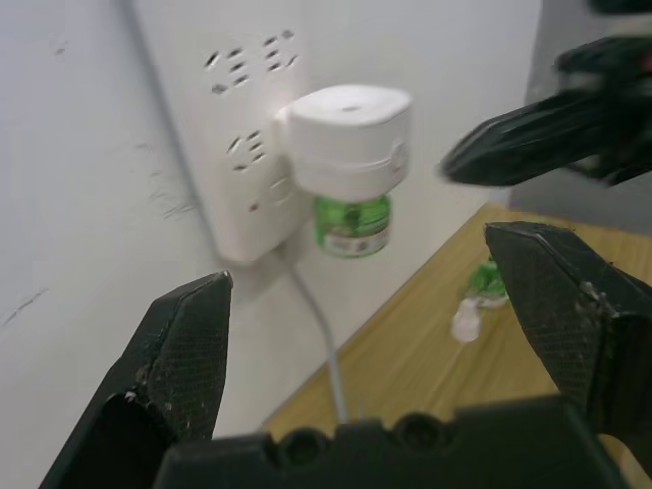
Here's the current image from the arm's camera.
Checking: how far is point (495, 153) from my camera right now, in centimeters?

17.0

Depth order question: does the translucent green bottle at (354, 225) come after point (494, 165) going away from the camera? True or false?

true

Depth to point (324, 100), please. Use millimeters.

203

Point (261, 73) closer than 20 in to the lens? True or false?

true

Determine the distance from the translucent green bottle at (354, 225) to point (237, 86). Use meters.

0.089

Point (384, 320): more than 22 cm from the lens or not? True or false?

true

